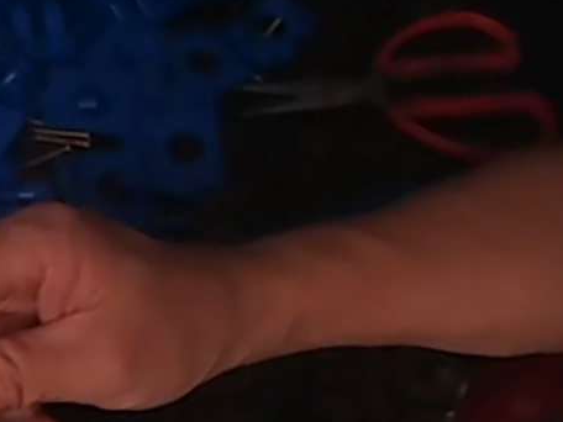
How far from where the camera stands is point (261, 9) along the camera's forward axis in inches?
18.58

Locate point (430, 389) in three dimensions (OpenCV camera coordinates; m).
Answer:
(0.058, 0.071, 0.374)

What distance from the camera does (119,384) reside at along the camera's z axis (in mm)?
273

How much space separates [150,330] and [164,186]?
137 millimetres

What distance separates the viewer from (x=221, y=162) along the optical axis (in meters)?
0.417

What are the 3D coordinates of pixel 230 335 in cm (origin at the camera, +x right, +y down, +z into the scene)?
(-1.7, 4.0, 29.7)

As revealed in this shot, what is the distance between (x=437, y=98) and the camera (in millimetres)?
454

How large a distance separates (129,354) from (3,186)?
0.478ft

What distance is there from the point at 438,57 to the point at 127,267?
0.810 ft

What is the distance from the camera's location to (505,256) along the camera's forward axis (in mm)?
345

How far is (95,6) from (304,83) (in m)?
0.108

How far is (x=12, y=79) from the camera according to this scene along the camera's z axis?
408 mm

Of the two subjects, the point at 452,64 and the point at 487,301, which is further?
the point at 452,64

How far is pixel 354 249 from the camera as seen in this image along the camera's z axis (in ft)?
1.075

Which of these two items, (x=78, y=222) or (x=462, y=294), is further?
(x=462, y=294)

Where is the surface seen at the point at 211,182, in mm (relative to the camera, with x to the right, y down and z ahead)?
(-31, -13, 410)

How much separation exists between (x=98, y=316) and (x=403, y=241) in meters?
0.120

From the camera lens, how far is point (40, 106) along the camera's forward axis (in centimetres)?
41.1

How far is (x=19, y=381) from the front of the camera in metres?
0.267

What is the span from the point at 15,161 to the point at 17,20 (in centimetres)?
7.2

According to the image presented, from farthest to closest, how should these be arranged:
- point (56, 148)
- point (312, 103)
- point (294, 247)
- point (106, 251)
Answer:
point (312, 103) → point (56, 148) → point (294, 247) → point (106, 251)

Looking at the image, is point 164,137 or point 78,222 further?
point 164,137

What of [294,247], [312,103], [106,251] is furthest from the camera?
[312,103]
